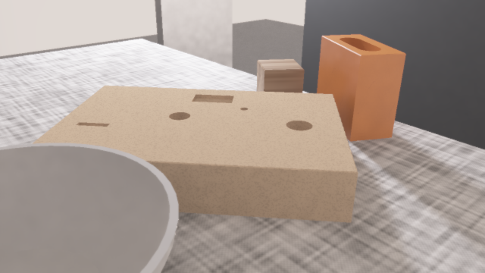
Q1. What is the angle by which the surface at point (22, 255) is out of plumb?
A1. 90°

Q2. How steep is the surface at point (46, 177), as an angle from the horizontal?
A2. 58°

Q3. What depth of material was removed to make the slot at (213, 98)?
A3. 0.3 centimetres

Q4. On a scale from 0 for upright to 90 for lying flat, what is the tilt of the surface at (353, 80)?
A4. 1°

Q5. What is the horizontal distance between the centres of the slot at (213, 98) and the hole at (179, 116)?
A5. 3.7 centimetres

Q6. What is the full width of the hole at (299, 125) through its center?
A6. 1.5 centimetres

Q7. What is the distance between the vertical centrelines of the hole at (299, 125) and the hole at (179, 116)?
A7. 7.2 centimetres

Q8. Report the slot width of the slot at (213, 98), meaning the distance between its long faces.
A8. 1.5 centimetres

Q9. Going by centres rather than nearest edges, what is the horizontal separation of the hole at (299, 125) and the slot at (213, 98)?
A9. 6.9 centimetres

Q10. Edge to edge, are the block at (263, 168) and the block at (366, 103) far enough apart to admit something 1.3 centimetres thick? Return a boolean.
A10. false

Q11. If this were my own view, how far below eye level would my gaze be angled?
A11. 24°

